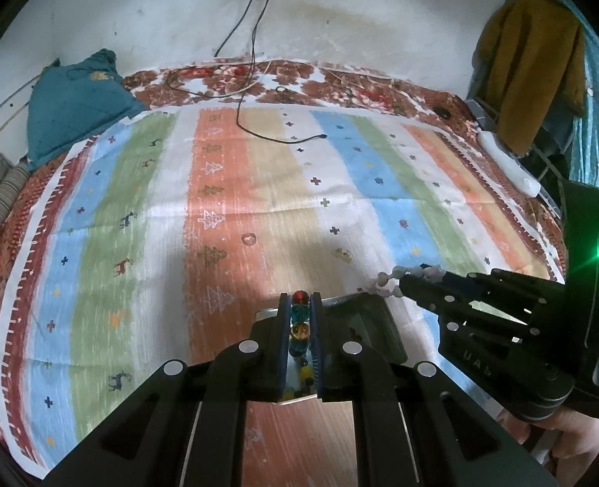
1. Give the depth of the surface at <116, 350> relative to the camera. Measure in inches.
around 8.0 in
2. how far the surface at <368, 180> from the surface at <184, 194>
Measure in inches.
around 13.7 in
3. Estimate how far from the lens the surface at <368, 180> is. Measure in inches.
around 18.4 in
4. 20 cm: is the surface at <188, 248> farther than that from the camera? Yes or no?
yes
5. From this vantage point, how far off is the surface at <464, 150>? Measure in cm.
around 74.9 cm
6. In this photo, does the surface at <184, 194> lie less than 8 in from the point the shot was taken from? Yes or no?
no
